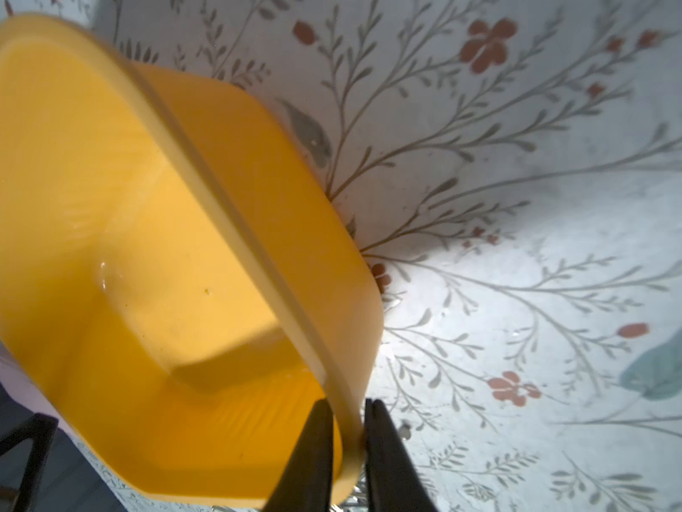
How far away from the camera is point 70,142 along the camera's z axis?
0.435 feet

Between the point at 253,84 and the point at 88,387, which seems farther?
the point at 88,387

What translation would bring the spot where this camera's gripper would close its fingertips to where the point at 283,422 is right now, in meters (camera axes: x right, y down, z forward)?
(-0.037, 0.040, 0.071)

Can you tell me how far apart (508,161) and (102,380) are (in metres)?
0.291

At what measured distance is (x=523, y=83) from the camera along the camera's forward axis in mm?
86

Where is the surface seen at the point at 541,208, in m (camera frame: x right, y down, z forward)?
(0.070, -0.015, 0.096)

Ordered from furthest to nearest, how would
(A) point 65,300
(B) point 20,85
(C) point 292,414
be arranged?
(A) point 65,300, (C) point 292,414, (B) point 20,85

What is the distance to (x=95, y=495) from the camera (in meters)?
0.554

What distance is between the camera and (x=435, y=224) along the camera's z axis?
0.114 m

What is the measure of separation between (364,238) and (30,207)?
0.569 feet

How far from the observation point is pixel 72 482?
53.7 centimetres

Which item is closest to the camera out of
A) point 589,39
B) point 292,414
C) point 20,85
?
point 589,39

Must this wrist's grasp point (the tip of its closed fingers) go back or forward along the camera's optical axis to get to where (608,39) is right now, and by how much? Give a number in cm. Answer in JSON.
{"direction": "back", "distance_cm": 2.1}

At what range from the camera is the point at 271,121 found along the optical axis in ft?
0.406

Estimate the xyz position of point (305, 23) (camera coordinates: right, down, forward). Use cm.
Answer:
(-1.3, -8.2, 10.7)

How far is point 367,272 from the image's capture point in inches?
5.15

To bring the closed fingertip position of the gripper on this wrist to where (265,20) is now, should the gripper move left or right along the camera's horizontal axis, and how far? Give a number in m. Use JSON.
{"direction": "left", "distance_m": 0.034}

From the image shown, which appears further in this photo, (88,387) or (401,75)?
(88,387)

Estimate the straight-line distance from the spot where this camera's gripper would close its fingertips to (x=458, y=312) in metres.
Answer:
0.061

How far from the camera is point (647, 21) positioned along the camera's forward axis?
0.071 metres

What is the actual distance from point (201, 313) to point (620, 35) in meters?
0.228

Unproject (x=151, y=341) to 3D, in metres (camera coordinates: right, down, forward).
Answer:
(-0.153, 0.064, 0.240)

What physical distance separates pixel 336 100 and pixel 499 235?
0.080m

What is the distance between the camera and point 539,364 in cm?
11.7

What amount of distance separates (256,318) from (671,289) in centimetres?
18.3

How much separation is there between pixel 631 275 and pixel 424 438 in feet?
0.409

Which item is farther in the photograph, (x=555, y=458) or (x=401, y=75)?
(x=555, y=458)
